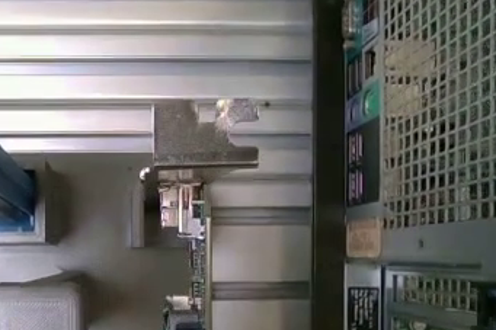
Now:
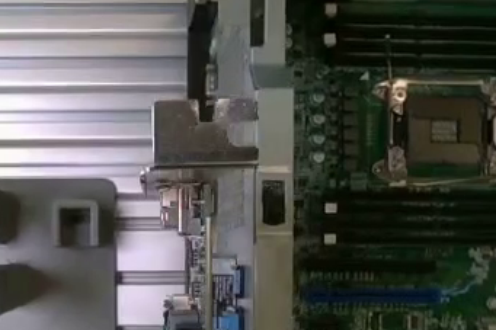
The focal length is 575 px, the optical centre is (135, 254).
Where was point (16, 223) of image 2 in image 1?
[71, 215]
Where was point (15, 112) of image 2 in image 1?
[69, 61]
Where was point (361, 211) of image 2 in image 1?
out of view
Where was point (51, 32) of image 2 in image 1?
out of view
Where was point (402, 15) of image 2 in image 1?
out of view
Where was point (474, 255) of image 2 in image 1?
out of view
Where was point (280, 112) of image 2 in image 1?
out of view
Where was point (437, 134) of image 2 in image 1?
out of view
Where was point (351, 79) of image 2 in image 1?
out of view
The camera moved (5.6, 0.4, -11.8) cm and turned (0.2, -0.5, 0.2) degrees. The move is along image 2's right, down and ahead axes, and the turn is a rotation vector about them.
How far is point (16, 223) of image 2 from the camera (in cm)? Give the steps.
In image 1: (71, 215)
Lens distortion: small
With the camera's turn undone = (71, 215) rotated by (-0.2, 0.5, -0.2) degrees = (76, 217)
Shift in x = 76 - 16 = 60 px
Pixels from centre = 76 - 135 = -59 px
Depth = (focal length * move right - pixels from centre * move ahead) / shift = (575 * 5.6 - (-59) * (-11.8)) / 60 = (3220 - 696.2) / 60 = 2523.8 / 60 = 42.1 cm
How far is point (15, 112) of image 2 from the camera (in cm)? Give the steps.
In image 1: (69, 61)
Lens distortion: small
With the camera's turn undone = (69, 61) rotated by (-0.2, 0.5, -0.2) degrees = (73, 64)
Shift in x = 73 - 15 = 58 px
Pixels from centre = 73 - 135 = -62 px
Depth = (focal length * move right - pixels from centre * move ahead) / shift = (575 * 5.6 - (-62) * (-11.8)) / 58 = (3220 - 731.6) / 58 = 2488.4 / 58 = 42.9 cm
